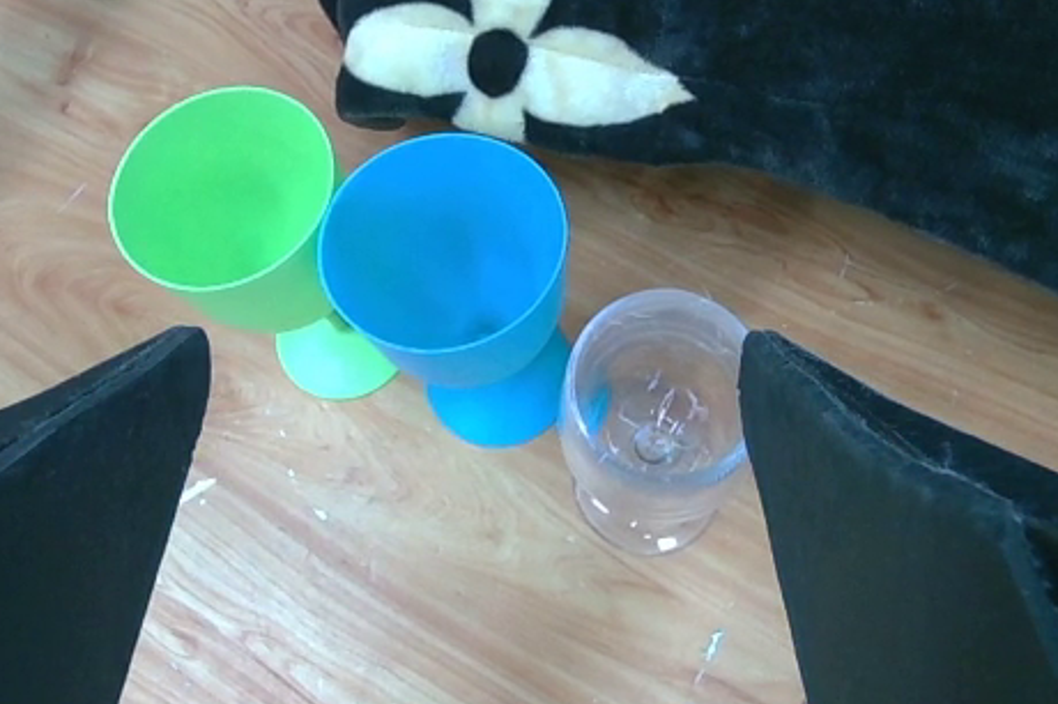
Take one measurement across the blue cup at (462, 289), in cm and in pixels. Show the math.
Actual span ≈ 8.0 cm
Endpoints: (328, 292), (562, 288)
Span in the image = sqrt((562 - 328)^2 + (292 - 288)^2) = 234 px
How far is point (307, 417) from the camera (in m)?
0.456
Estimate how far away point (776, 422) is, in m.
0.129
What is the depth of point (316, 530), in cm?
43.2
